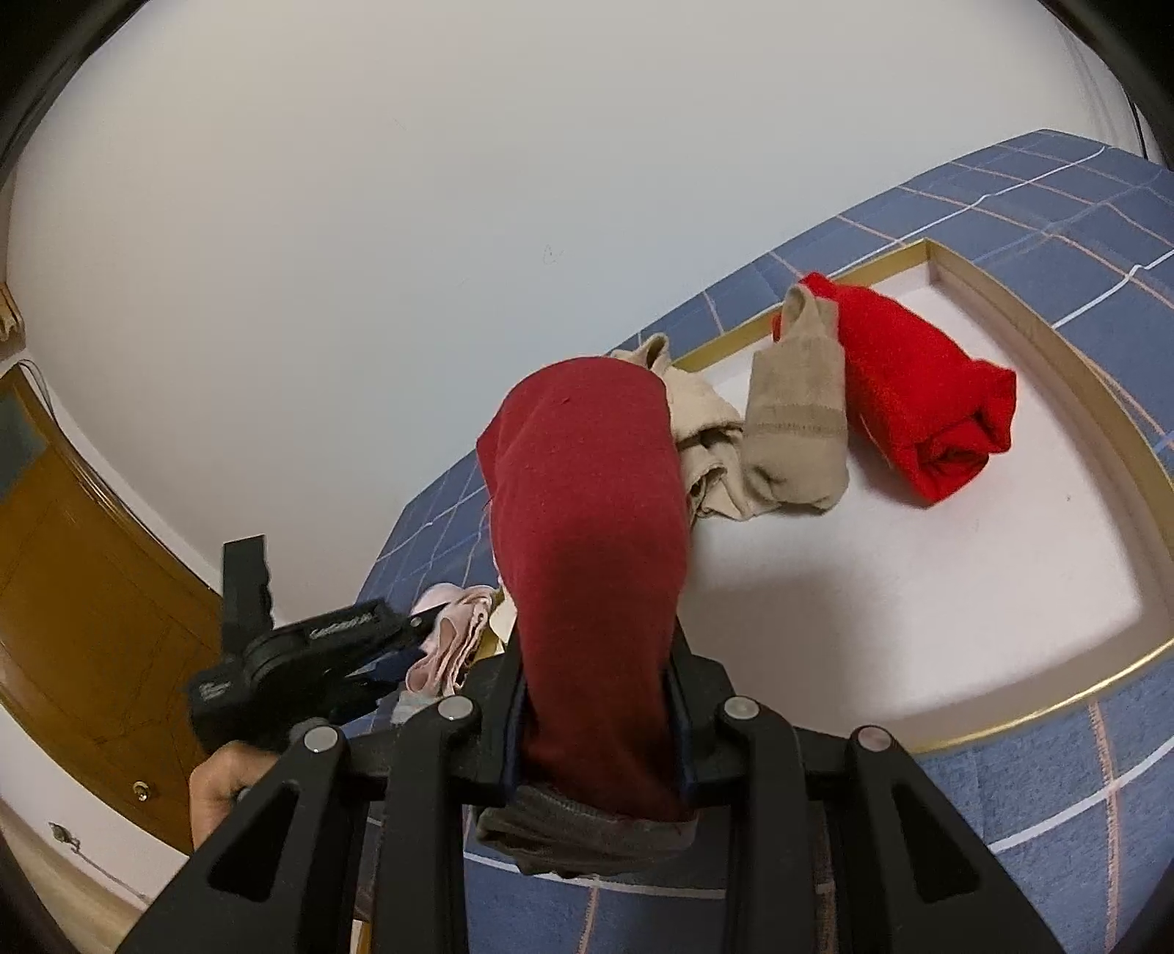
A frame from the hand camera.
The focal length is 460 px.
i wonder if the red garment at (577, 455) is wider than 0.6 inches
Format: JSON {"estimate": true}
